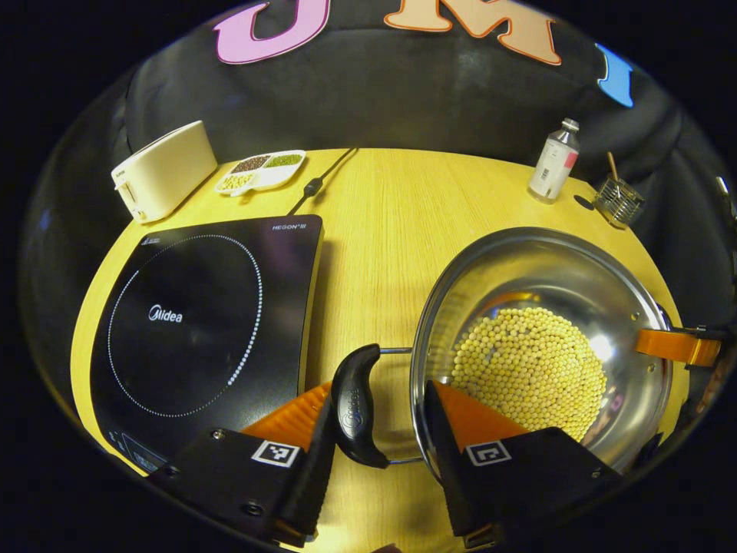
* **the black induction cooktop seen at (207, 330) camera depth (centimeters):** 15.4
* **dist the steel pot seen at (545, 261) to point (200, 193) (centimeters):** 55.0
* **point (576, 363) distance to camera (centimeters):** 15.5
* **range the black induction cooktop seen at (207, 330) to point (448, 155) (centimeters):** 50.0
